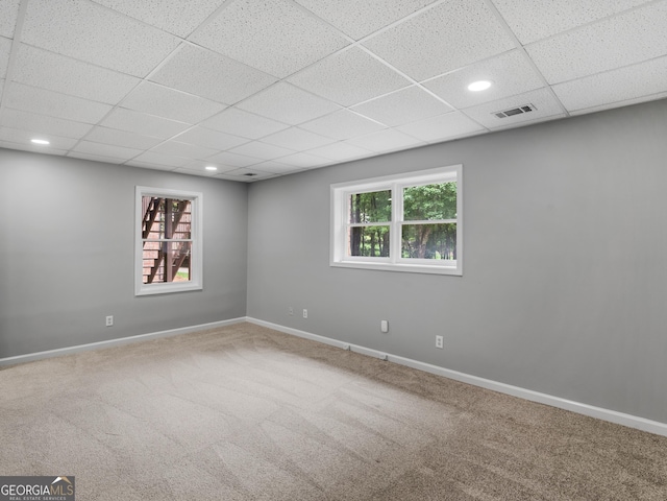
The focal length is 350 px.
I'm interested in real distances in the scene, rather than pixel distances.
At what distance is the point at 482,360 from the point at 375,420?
4.34 feet

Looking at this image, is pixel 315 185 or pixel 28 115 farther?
pixel 315 185

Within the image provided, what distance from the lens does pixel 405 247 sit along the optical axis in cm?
416

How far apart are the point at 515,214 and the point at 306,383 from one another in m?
2.52

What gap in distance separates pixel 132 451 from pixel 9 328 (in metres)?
2.88

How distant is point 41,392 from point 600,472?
438 centimetres

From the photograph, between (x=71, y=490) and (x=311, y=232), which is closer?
(x=71, y=490)

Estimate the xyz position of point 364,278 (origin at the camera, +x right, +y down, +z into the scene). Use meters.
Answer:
(0.38, 0.35, 4.36)

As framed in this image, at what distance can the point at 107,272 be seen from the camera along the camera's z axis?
458cm

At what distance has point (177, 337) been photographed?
16.5 feet

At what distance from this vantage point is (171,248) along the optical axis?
5379 mm

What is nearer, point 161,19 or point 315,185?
point 161,19

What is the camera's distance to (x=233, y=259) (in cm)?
591

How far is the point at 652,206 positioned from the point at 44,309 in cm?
605

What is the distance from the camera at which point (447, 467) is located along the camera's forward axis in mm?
2139

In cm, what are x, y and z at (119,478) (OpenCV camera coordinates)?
(-124, 132, 202)

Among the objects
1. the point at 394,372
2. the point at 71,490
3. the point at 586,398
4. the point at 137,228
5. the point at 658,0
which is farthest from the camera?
the point at 137,228

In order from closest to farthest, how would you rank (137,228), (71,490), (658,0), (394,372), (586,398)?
1. (658,0)
2. (71,490)
3. (586,398)
4. (394,372)
5. (137,228)

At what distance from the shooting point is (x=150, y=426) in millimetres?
2588

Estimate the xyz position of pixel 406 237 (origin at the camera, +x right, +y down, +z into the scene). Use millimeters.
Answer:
(875, -155, 4145)

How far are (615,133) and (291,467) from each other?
3.35 m

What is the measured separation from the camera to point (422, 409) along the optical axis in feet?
9.42

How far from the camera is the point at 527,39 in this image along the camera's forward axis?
1.77m
